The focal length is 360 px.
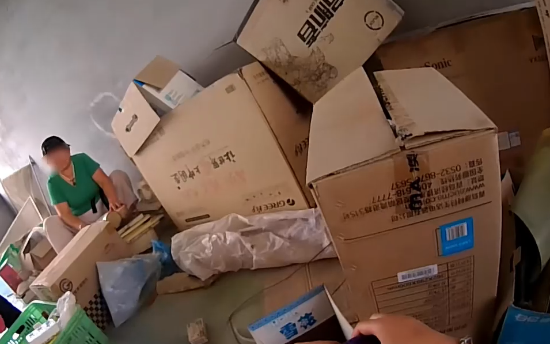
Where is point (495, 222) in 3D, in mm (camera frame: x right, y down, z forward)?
(372, 70, 505)

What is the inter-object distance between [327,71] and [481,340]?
95.9 centimetres

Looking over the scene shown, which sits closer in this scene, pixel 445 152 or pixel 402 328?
pixel 402 328

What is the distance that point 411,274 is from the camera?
1.913 feet

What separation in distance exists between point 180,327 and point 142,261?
1.351 feet

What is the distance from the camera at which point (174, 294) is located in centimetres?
145.0

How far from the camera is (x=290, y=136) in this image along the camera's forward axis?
134.8cm

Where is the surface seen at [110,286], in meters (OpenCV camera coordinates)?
(-0.705, 0.495, 1.369)

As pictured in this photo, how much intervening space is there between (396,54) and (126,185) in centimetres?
184.7

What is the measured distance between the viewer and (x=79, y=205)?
199.1 centimetres

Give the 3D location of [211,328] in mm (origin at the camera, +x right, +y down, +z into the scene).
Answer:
(-211, 554, 1160)

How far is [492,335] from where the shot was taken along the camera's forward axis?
613 millimetres

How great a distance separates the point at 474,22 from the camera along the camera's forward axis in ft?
3.417

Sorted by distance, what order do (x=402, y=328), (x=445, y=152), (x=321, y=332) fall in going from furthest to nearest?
(x=321, y=332) > (x=445, y=152) > (x=402, y=328)

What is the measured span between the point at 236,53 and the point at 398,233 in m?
1.421

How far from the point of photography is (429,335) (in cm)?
34.0

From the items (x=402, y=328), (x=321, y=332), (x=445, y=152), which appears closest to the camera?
(x=402, y=328)

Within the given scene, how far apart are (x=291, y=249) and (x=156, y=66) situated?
0.994 m

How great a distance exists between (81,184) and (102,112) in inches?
20.56

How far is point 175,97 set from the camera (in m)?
1.520

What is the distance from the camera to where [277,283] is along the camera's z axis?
4.160ft
